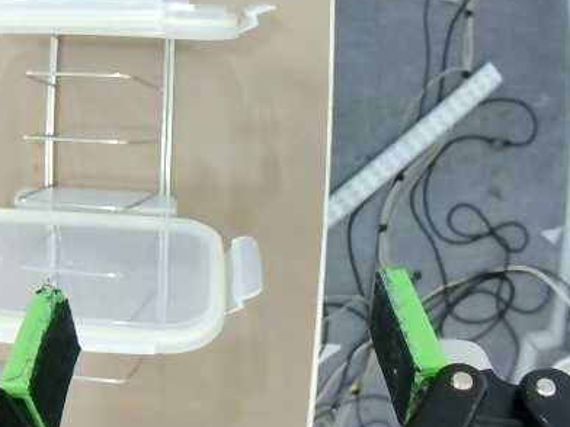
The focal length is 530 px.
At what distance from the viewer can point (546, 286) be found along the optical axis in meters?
1.42

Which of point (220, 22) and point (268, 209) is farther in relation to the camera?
point (268, 209)

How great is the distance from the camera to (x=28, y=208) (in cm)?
37.6

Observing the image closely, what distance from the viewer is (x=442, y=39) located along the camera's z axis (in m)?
1.28

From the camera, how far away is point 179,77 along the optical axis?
375mm

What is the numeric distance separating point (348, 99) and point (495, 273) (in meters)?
0.64

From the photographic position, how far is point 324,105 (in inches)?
15.29

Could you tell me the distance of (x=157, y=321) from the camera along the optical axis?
0.26 meters

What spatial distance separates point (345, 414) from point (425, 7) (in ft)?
3.69

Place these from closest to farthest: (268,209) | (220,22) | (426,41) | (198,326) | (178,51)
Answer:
(220,22) < (198,326) < (178,51) < (268,209) < (426,41)

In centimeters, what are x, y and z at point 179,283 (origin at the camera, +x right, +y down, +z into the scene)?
(-6.0, 4.1, 29.8)

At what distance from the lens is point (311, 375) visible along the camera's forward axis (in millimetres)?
425

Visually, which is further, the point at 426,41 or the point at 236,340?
the point at 426,41

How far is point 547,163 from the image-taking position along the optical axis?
4.464ft

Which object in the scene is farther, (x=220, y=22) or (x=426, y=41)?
(x=426, y=41)

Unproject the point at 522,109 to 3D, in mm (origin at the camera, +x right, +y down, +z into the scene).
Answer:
(654, -272, 1331)

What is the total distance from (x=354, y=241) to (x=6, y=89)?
3.528 feet

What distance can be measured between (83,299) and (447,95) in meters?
1.22

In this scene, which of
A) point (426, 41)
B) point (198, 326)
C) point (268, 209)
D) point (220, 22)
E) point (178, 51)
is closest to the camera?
point (220, 22)

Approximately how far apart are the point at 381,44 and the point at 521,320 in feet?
2.88

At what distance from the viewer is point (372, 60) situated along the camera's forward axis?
127.6 centimetres

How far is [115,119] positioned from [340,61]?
0.98m

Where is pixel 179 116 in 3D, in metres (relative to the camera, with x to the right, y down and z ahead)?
(-0.077, -0.071, 0.380)
